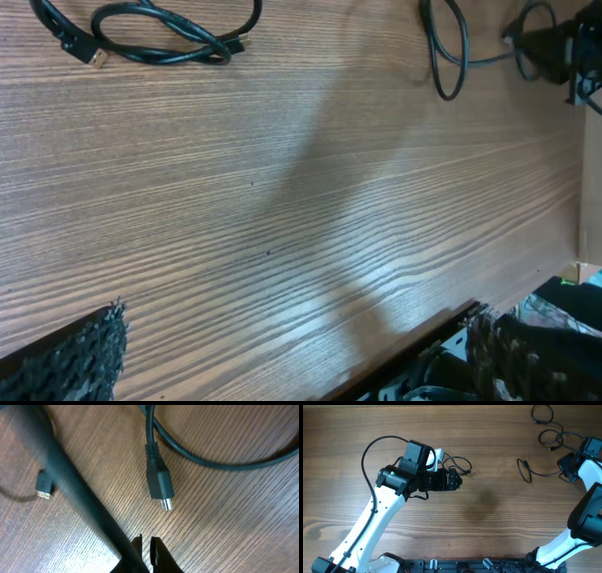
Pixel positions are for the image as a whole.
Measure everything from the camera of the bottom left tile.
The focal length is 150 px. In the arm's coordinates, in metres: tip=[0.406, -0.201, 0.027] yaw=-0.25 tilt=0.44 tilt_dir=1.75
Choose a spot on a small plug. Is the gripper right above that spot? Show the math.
Small plug: at (43, 488)
Where the gripper would land: (156, 527)
Error right in the picture ≈ -0.109 m
Error up in the picture ≈ 0.033 m
Picture right, in the arm's axes = (cos(yaw), sin(yaw)) = (cos(-0.25), sin(-0.25)) = (0.969, -0.247)
Picture up, in the arm's axes = (-sin(yaw), cos(yaw)) = (0.247, 0.969)
Move = error right × picture right + error up × picture up = -0.109 × (0.969, -0.247) + 0.033 × (0.247, 0.969) = (-0.097, 0.059) m
Goal = tip + move = (0.406, -0.201) + (-0.097, 0.059) = (0.309, -0.142) m
Length of the move = √((-0.097)² + 0.059²) = 0.114 m
Lined up (within 0.02 m)? 0.114 ≥ 0.02, so no
